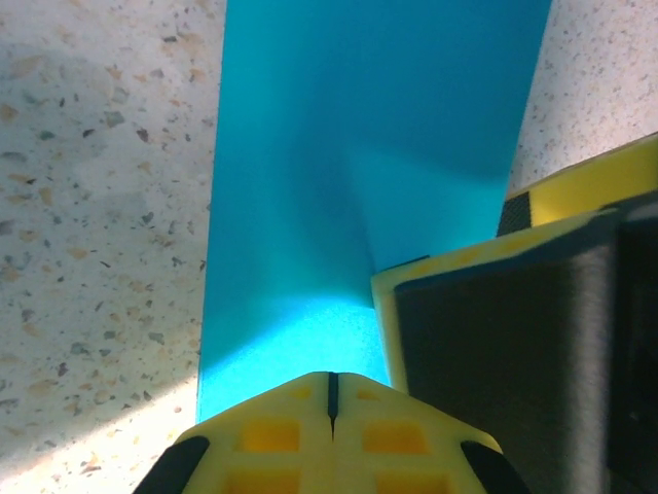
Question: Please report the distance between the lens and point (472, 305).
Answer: 6.6 centimetres.

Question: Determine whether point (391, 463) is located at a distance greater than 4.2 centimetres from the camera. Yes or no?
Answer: Yes.

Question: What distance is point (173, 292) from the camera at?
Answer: 9.0 centimetres.

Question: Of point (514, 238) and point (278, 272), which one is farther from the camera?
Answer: Point (278, 272).

